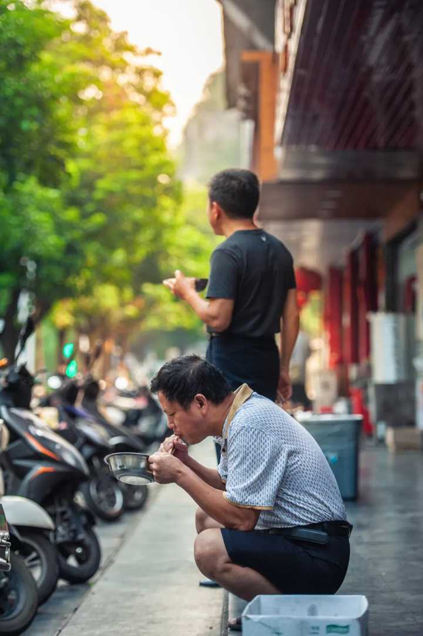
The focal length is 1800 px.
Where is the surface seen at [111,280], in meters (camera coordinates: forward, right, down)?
(48.67, -2.72, -1.01)

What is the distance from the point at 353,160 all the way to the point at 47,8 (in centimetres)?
533

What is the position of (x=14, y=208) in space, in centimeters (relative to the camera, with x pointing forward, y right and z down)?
(3422, -374, -208)

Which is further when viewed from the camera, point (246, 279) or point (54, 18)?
point (54, 18)

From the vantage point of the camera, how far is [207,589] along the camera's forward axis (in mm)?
10253

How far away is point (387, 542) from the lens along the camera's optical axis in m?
11.3

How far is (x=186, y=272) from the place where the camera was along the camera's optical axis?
239 feet

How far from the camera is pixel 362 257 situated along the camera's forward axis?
34.7 m

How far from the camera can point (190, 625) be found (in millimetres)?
8731

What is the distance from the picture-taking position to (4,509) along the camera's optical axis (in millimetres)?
8839

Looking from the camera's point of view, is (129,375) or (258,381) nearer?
(258,381)

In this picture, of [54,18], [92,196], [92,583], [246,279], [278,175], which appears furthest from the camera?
[92,196]

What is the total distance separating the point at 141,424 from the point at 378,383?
4531 mm

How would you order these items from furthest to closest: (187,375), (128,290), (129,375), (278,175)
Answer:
(129,375), (128,290), (278,175), (187,375)

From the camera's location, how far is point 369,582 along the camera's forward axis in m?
9.22

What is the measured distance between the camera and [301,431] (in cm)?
657

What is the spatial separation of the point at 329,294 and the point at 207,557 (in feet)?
130

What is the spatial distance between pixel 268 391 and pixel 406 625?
157 centimetres

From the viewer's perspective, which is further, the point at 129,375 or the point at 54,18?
the point at 129,375

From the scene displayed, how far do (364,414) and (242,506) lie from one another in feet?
79.1

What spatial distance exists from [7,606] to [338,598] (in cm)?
317

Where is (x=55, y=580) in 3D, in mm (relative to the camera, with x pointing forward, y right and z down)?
(9692, -842, 1416)

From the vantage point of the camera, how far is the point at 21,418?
1108 centimetres
